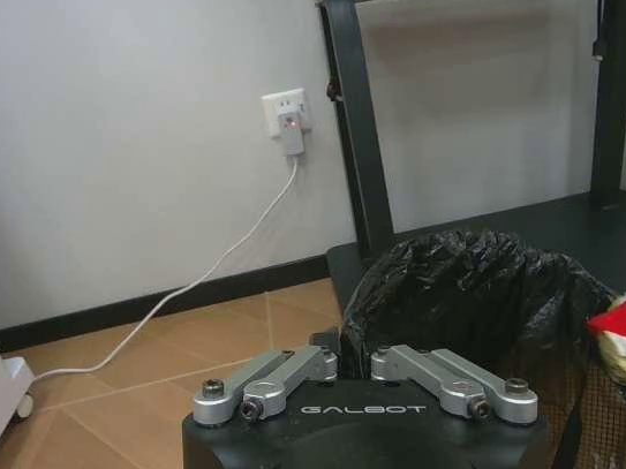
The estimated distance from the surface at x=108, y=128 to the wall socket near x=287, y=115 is 343 millimeters.
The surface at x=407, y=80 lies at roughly 914 millimeters from the camera.
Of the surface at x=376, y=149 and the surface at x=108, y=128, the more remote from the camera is the surface at x=108, y=128.
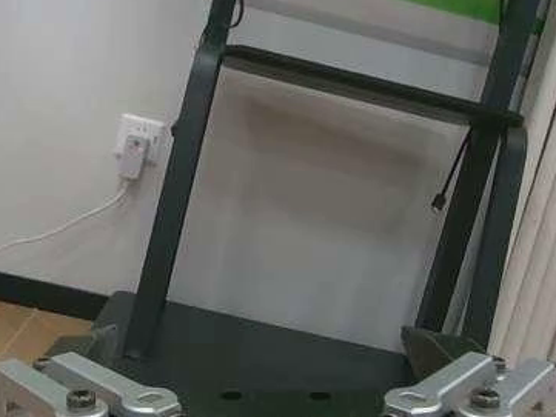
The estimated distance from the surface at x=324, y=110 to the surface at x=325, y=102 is 15 millimeters.
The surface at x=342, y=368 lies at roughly 1094 millimeters from the camera.
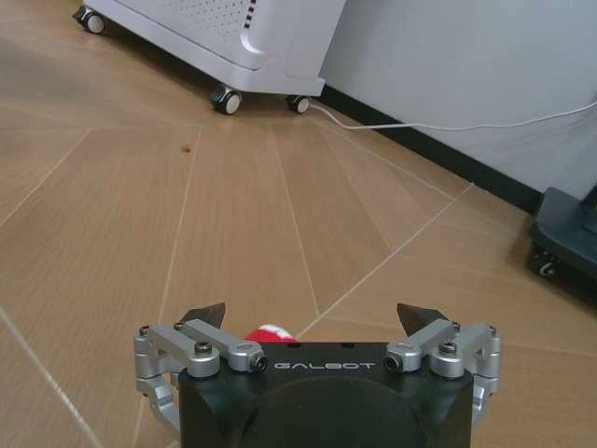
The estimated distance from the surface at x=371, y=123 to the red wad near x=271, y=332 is 954 millimeters.
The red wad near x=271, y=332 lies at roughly 271 millimeters from the camera.
